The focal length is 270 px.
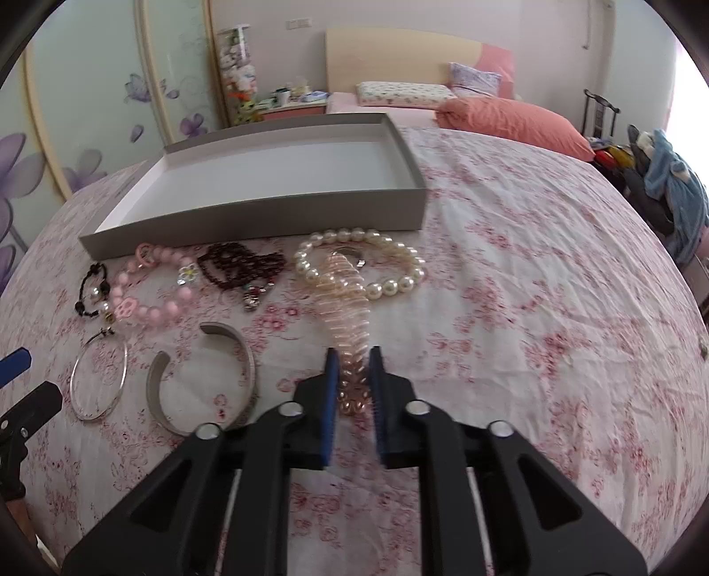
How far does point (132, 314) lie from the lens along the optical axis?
138 millimetres

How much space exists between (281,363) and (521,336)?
0.132m

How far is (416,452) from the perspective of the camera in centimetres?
6.3

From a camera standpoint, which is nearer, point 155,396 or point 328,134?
point 155,396

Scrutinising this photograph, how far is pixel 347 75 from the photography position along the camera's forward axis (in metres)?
1.580

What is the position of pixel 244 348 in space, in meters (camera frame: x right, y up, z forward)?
(-0.055, -0.031, 0.128)

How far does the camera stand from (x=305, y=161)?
0.269 metres

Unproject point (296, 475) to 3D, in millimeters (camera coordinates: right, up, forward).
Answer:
(-24, -80, 95)

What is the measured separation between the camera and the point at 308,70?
1.581 m

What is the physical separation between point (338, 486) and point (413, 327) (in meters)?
0.087

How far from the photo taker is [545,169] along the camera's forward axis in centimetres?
28.4

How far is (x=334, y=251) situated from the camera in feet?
0.574

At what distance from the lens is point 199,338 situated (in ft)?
0.453

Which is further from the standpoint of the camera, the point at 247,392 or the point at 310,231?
the point at 310,231

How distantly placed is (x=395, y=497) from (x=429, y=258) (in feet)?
0.461

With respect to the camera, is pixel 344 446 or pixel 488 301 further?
pixel 488 301

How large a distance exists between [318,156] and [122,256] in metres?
0.230

